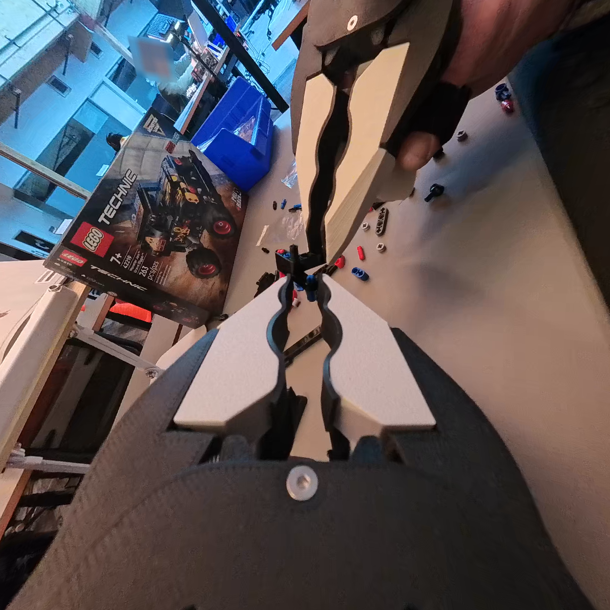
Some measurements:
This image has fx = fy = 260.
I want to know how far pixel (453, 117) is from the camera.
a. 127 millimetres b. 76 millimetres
a. 127 millimetres
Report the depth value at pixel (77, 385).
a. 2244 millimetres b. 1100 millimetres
b. 1100 millimetres
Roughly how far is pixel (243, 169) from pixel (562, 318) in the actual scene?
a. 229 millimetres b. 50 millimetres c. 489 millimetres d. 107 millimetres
c. 489 millimetres
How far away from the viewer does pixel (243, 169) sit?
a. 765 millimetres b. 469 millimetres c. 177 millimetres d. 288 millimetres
b. 469 millimetres
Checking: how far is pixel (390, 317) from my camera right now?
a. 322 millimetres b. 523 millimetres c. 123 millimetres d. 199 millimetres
d. 199 millimetres
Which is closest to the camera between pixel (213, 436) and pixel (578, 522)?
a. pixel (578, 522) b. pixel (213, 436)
b. pixel (213, 436)
